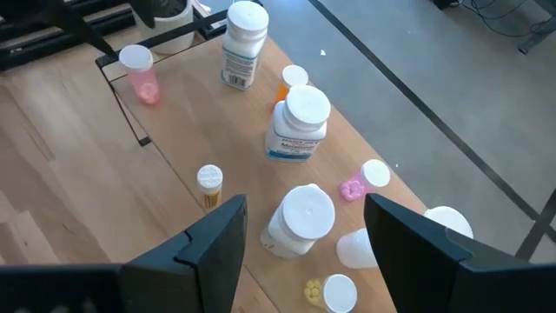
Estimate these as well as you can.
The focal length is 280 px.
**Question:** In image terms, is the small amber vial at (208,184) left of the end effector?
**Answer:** Yep.

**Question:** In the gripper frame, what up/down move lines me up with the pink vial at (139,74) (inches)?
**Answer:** The up/down offset of the pink vial at (139,74) from the tool axis, in the end effector's frame, is 1.4 in up.

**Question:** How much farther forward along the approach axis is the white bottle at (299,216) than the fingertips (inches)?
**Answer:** Something like 2.9 in.

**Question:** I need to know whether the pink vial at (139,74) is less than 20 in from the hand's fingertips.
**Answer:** Yep.

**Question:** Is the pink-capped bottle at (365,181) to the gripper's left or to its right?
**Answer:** I'd say right.

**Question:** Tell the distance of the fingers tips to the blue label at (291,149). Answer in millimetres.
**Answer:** approx 166 mm

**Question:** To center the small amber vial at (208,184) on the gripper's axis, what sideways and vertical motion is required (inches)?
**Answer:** Shift 2.6 in left and 1.4 in down.

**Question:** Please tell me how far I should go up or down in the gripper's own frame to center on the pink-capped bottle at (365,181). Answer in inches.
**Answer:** You'd move 2.2 in down.

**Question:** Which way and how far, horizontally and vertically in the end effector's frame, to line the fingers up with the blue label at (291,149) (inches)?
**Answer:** Move the gripper 0.1 in left and 1.3 in down.

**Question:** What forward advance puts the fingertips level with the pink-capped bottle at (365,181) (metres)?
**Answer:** 0.136 m in the pointing direction.

